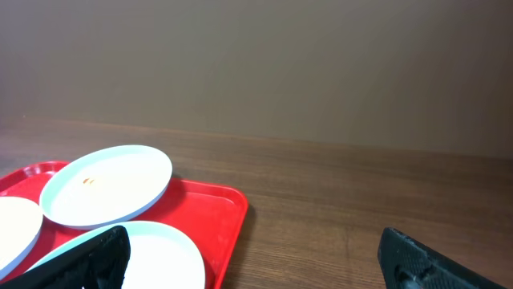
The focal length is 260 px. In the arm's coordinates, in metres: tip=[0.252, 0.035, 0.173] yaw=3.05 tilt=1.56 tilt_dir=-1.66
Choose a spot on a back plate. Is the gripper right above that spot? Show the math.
Back plate: at (107, 185)
Spot straight below the gripper: below the image
Error right in the image ~ -0.235 m
Error up in the image ~ 0.277 m
Image right, in the arm's axes = (cos(yaw), sin(yaw)) = (cos(3.05), sin(3.05)) = (-0.996, 0.091)
Image up, in the arm's axes = (-sin(yaw), cos(yaw)) = (-0.091, -0.996)
Move = error right * image right + error up * image up = -0.235 * (-0.996, 0.091) + 0.277 * (-0.091, -0.996) = (0.209, -0.297) m
New position = tip + move = (0.252, 0.035) + (0.209, -0.297) = (0.461, -0.262) m
Distance to move = sqrt(0.209**2 + (-0.297)**2) = 0.363 m
Lined up (within 0.02 m)? 0.363 >= 0.02, so no
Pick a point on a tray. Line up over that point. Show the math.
Tray: at (216, 210)
Spot straight below the gripper: below the image
Error right in the image ~ -0.050 m
Error up in the image ~ 0.230 m
Image right, in the arm's axes = (cos(yaw), sin(yaw)) = (cos(3.05), sin(3.05)) = (-0.996, 0.091)
Image up, in the arm's axes = (-sin(yaw), cos(yaw)) = (-0.091, -0.996)
Move = error right * image right + error up * image up = -0.050 * (-0.996, 0.091) + 0.230 * (-0.091, -0.996) = (0.029, -0.234) m
New position = tip + move = (0.252, 0.035) + (0.029, -0.234) = (0.281, -0.199) m
Distance to move = sqrt(0.029**2 + (-0.234)**2) = 0.236 m
Lined up before moving (within 0.02 m)? 0.236 >= 0.02, so no
